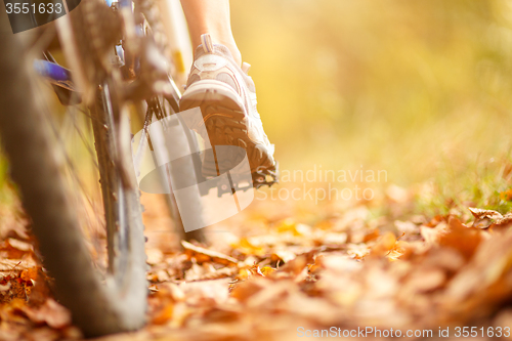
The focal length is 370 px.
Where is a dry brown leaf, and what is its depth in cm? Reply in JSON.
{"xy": [207, 255], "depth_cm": 49.5}
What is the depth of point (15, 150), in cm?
23.5
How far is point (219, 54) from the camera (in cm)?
46.3
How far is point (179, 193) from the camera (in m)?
0.587
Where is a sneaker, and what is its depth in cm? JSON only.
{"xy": [226, 110], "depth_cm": 44.3}
